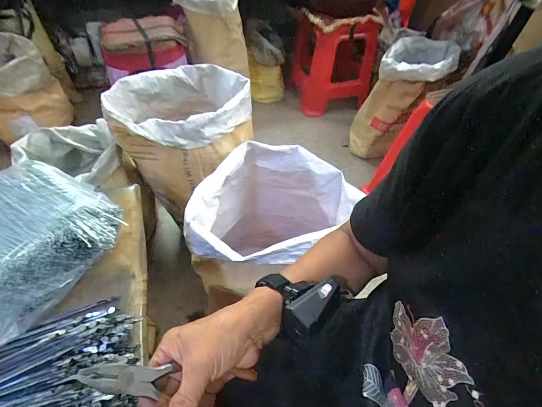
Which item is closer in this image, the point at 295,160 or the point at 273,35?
the point at 295,160

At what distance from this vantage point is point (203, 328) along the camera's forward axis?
0.28 meters

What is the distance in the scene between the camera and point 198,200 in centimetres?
61.3

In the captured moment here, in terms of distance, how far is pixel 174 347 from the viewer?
0.27 meters

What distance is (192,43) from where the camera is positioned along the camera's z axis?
1.42 m

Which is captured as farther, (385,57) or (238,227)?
(385,57)

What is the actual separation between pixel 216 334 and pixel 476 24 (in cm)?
193.5

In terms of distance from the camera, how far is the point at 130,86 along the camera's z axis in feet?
2.76

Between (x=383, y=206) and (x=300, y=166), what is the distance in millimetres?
434

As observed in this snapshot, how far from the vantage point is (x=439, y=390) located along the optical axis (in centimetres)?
22.3

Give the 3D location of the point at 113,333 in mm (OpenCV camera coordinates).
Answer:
(-183, 151, 351)

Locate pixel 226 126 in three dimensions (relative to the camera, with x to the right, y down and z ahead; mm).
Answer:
(-117, -203, 799)

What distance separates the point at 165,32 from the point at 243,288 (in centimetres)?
112.8

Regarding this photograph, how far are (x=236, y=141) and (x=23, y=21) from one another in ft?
4.10

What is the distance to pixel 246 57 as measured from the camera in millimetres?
2029

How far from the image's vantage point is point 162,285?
103.5cm

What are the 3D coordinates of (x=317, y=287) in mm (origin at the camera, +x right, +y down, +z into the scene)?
(48, 86, 311)

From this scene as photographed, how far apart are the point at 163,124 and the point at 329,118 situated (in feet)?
5.22

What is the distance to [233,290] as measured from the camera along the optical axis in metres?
0.69

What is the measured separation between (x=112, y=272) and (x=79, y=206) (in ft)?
0.34

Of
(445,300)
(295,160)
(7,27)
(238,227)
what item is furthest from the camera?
(7,27)

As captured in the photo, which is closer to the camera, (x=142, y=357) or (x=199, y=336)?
(x=199, y=336)

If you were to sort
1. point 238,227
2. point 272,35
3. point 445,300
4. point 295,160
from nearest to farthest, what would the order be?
point 445,300 → point 295,160 → point 238,227 → point 272,35
